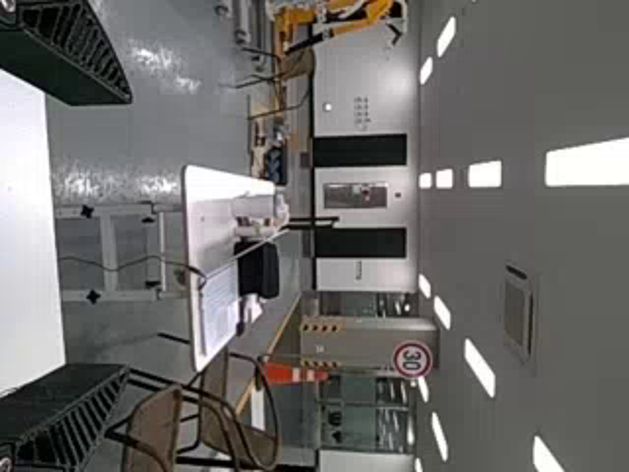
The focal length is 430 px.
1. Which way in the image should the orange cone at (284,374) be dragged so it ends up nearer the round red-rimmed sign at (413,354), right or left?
right
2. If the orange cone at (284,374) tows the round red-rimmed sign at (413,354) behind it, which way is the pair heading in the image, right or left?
left
